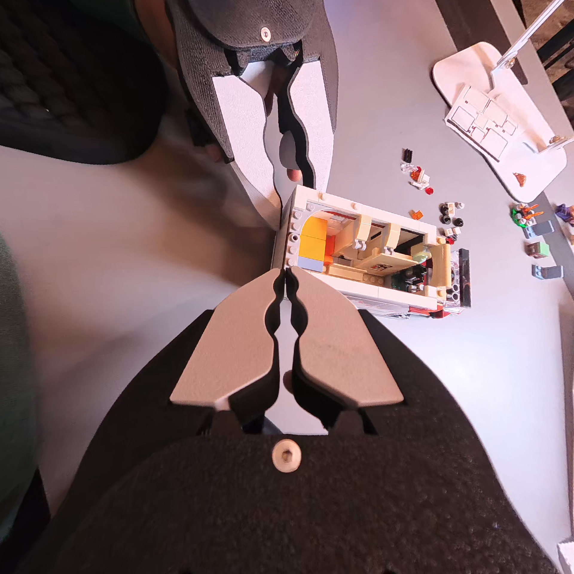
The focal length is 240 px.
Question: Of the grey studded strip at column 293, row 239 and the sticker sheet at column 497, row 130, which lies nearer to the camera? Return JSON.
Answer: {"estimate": "grey studded strip"}

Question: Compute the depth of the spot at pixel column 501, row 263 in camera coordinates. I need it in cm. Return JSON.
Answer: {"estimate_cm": 29.5}

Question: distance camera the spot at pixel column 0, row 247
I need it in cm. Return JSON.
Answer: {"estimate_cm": 15.7}

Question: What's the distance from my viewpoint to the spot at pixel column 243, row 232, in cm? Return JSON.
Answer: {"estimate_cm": 21.1}

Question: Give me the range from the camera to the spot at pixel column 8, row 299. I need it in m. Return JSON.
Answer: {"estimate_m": 0.148}

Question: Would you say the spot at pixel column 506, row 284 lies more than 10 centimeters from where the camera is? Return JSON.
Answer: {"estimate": true}

